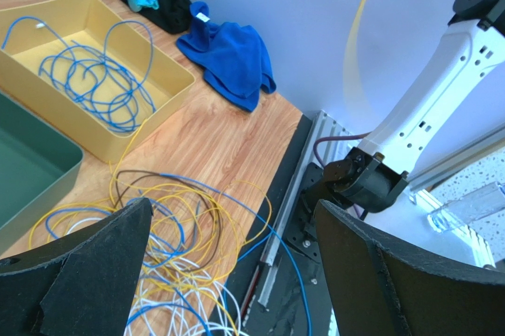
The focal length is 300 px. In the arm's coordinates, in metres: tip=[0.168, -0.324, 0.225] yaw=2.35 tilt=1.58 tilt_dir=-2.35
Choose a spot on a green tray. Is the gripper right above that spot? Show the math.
Green tray: at (29, 157)
Spot straight below the gripper: (130, 314)
Offset right in the picture ≈ -0.144 m
Offset up in the picture ≈ 0.136 m
Picture right, in the arm's axes = (cos(yaw), sin(yaw)) = (cos(2.35), sin(2.35)) = (-0.703, 0.711)
Picture up, in the arm's axes = (-sin(yaw), cos(yaw)) = (-0.711, -0.703)
Move = offset right · picture right + offset up · picture up = -0.144 · (-0.703, 0.711) + 0.136 · (-0.711, -0.703) = (0.005, -0.198) m
Goal = tip + move = (0.168, -0.324) + (0.005, -0.198) = (0.173, -0.522) m
Distance to move = √(0.005² + (-0.198)²) = 0.198 m
Lined up (within 0.02 m)? 0.198 ≥ 0.02, so no
